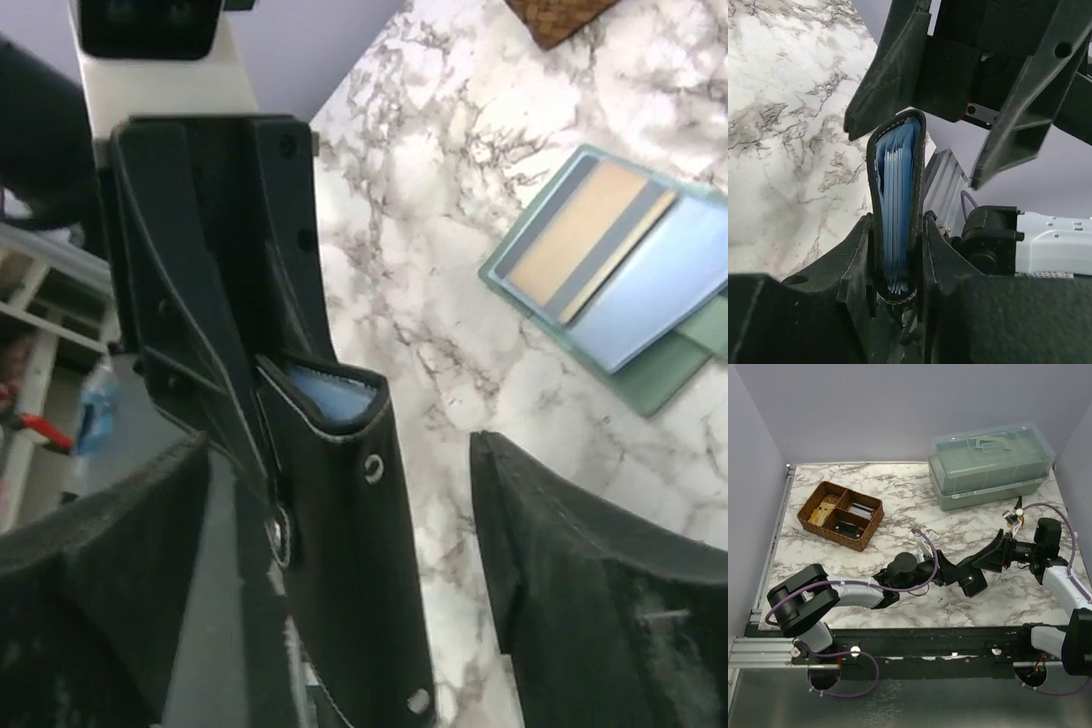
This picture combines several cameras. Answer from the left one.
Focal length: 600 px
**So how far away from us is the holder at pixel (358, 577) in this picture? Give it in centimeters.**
15.3 cm

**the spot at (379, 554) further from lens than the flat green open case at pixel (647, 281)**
No

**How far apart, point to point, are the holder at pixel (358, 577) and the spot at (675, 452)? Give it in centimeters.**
17.6 cm

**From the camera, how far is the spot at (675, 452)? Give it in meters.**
0.259 m

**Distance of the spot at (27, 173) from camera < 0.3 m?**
Yes

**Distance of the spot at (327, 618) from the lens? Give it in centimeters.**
16.5 cm

